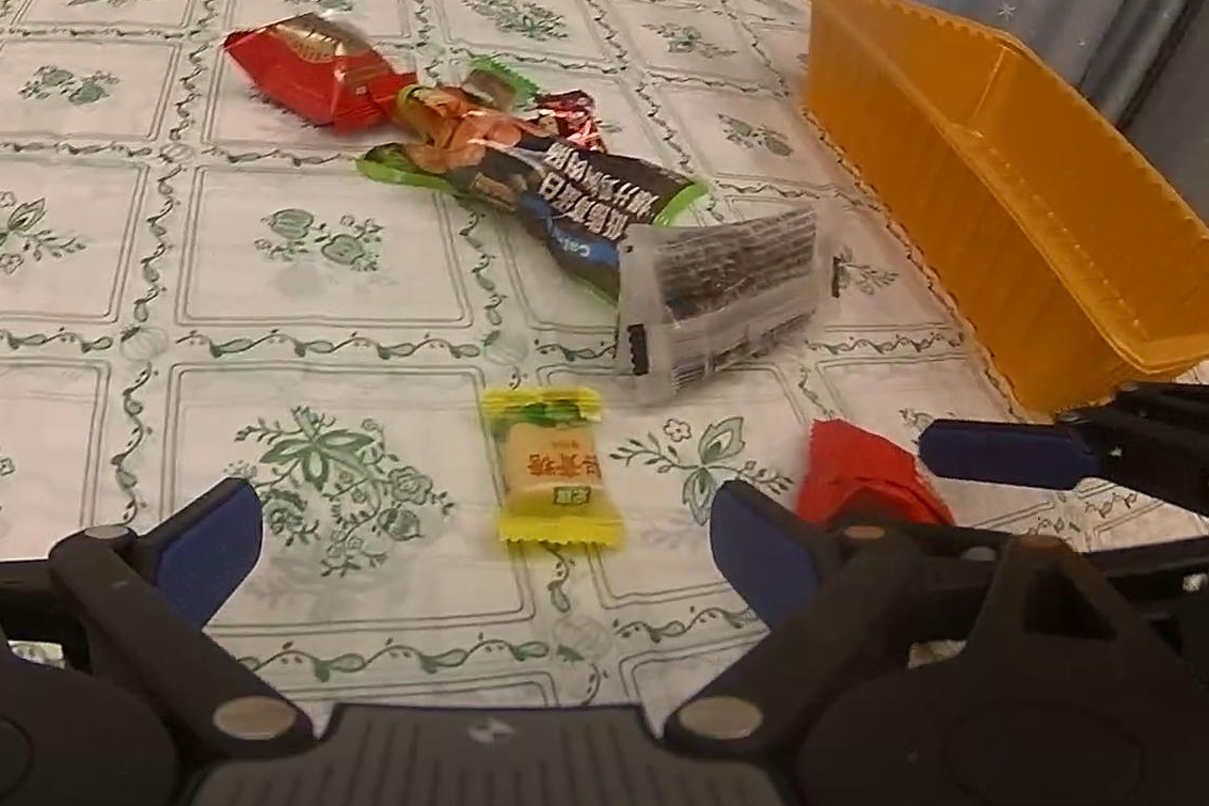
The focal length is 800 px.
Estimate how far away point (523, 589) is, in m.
0.18
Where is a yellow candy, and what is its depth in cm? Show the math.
Position in the image: (553, 471)
Endpoints: (496, 476), (599, 463)
Span in pixels = √((599 - 496)² + (476 - 463)²) = 104 px
Actual span ≈ 2.6 cm
Depth = focal length × actual span / span in pixels = 800 × 2.6 / 104 = 20.0 cm
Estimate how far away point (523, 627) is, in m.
0.17
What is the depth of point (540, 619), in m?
0.17
